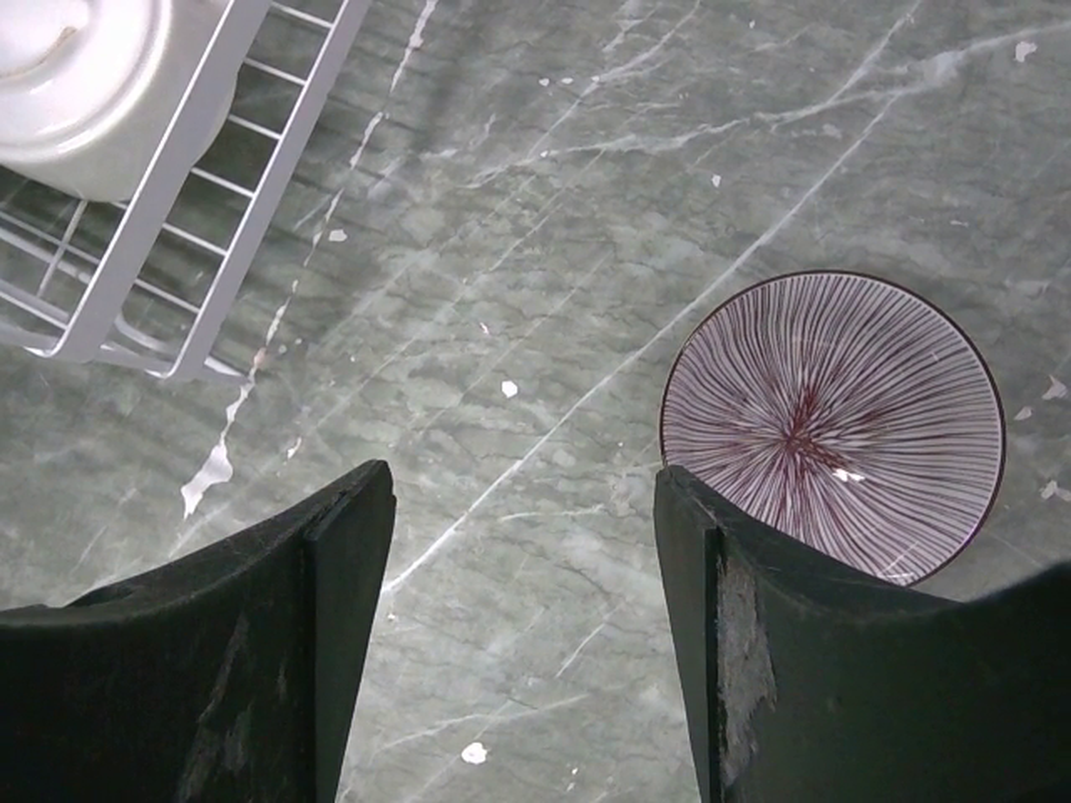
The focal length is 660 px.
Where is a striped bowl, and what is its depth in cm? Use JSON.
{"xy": [832, 427], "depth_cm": 26.4}
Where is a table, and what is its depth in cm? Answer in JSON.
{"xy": [588, 169], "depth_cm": 30.1}
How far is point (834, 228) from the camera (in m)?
0.285
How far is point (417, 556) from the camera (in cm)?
29.5
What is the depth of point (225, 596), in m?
0.076
